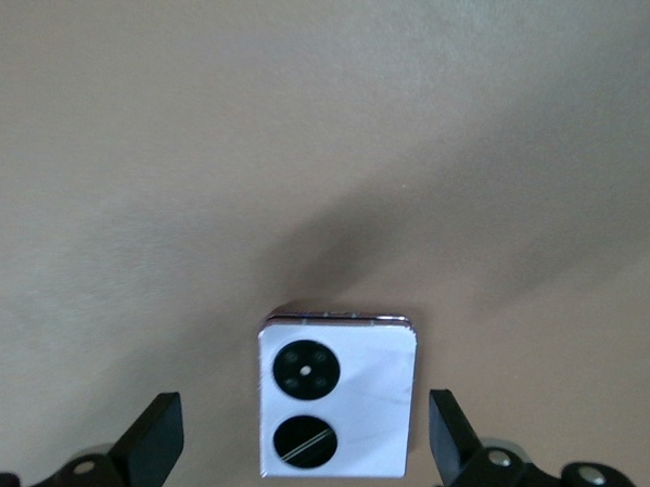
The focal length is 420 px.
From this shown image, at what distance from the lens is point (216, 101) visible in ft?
0.604

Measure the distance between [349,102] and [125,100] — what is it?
9.8 centimetres

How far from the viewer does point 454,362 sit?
213mm

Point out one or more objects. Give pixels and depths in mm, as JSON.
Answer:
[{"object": "phone", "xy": [353, 396], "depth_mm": 196}]

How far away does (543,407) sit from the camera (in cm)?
21.9

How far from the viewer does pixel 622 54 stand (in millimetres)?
179

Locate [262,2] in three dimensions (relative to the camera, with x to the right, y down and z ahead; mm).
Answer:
(-26, -101, 175)

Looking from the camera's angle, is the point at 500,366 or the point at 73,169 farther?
the point at 500,366

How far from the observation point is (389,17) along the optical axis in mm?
176

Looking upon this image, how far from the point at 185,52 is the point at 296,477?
22.1cm

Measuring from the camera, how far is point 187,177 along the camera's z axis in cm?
19.2

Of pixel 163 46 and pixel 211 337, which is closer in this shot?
pixel 163 46

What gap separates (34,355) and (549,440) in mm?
274

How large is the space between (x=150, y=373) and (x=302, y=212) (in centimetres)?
11.4

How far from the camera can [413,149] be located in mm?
188

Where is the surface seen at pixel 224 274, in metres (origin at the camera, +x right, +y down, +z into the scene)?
(-0.048, 0.015, 0.202)

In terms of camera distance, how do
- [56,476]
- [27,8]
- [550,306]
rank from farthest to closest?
1. [550,306]
2. [27,8]
3. [56,476]

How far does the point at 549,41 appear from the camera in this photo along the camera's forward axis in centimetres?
17.8
